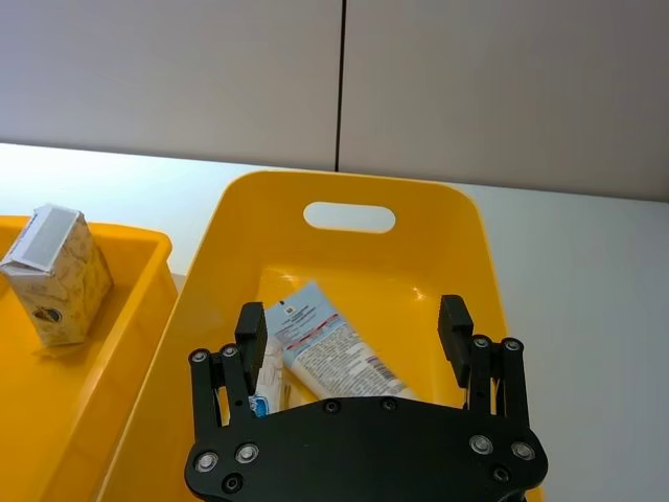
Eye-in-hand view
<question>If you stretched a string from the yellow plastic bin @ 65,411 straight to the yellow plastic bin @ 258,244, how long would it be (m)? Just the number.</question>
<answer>0.200</answer>
